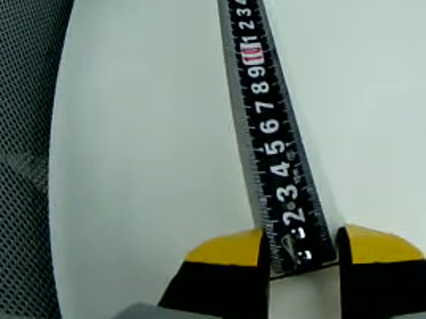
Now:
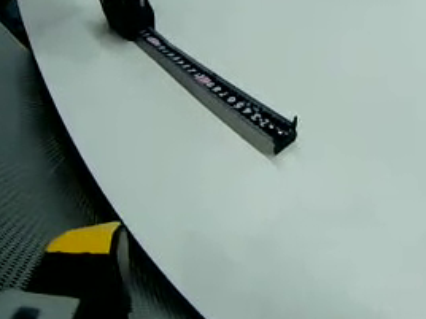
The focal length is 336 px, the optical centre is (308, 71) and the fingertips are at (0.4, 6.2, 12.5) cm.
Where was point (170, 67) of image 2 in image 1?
[223, 0]
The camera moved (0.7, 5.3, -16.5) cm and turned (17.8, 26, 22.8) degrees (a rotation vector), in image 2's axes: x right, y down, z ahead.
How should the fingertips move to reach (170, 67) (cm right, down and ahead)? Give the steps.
In image 1: (223, 0)
Lens distortion: small
Corrected for the turn = (223, 0) rotated by (-17.8, -26, -22.8) degrees = (22, 186)
Disparity in x = 22 - 170 = -148 px
Pixels from centre = 22 - 308 = -286 px
Depth = (focal length * move right - pixels from centre * move ahead) / disparity = (336 * 0.7 - (-286) * (-16.5)) / (-148) = (235.2 - 4719) / (-148) = -4483.8 / (-148) = 30.3 cm
Right of the camera ≈ -13.1 cm
Down from the camera ≈ -0.4 cm
Offset = (right, down, depth) - fingertips = (-13.1, -0.4, 30.3) - (0.4, 6.2, 12.5) = (-13.5, -6.6, 17.8) cm
Between the fingers? no
